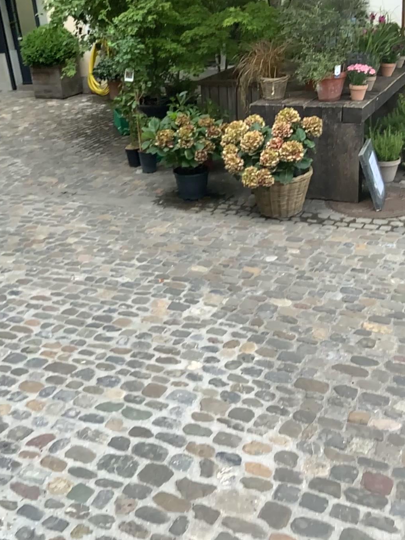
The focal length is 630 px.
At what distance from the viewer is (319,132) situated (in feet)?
15.9

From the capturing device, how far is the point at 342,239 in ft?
14.0

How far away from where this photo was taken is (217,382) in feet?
9.04

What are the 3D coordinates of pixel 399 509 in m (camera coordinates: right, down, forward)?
(0.62, 0.75, 2.06)

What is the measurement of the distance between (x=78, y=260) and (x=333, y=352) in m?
1.93

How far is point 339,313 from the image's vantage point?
3267 millimetres

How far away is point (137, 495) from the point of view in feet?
7.09

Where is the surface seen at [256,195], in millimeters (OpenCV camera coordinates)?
(409, -567, 4781)

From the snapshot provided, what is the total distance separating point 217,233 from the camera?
452 centimetres

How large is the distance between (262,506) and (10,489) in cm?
87

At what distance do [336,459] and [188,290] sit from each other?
1.56 m

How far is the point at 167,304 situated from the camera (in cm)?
346

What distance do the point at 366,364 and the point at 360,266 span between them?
3.64 ft

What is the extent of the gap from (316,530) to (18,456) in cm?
110

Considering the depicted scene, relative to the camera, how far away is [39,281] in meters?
3.87

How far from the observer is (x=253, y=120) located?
4.68 meters

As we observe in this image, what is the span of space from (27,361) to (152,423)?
805 millimetres

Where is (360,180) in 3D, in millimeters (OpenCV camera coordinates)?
(1220, -694, 4900)
